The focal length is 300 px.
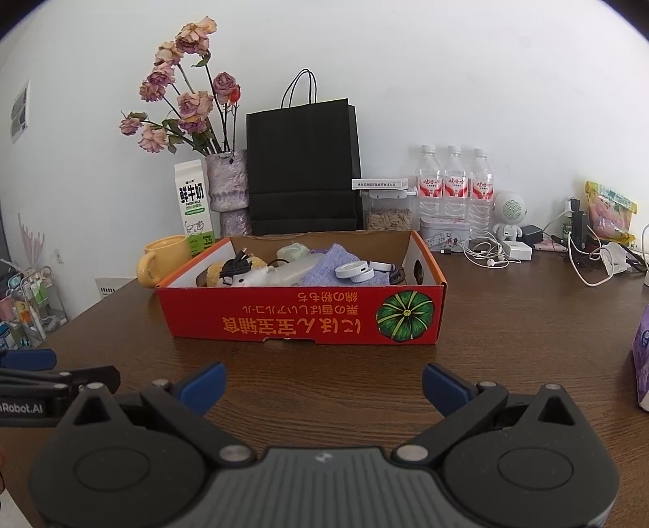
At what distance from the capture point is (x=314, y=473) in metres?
0.051

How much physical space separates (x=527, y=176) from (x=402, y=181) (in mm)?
372

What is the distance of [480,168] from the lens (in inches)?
22.98

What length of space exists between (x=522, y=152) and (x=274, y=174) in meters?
0.603

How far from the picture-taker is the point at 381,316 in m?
0.297

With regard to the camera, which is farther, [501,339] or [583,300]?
[583,300]

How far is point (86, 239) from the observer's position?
1.040 metres

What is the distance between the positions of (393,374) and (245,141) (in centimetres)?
72.4

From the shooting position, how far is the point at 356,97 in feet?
2.007

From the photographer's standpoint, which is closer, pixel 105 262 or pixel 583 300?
pixel 583 300

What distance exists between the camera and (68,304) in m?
1.304

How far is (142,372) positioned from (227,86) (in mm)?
560

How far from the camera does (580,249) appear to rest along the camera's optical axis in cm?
53.0

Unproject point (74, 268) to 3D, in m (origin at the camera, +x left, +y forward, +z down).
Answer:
(1.292, 1.150, -0.129)

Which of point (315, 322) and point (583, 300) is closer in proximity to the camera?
point (315, 322)

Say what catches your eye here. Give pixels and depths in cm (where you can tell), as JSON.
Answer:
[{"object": "purple packet", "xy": [642, 365]}, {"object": "lilac cloth pouch", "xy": [330, 262], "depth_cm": 36.6}, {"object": "red cardboard box", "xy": [299, 321], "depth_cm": 31.1}, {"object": "coiled black cable", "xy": [237, 266]}, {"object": "brown wooden table", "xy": [506, 324], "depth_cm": 32.6}, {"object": "round white disc", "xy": [354, 271], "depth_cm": 34.8}]

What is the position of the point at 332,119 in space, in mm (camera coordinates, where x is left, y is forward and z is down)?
(-15, 552, -361)

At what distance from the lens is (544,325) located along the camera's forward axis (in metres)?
0.312
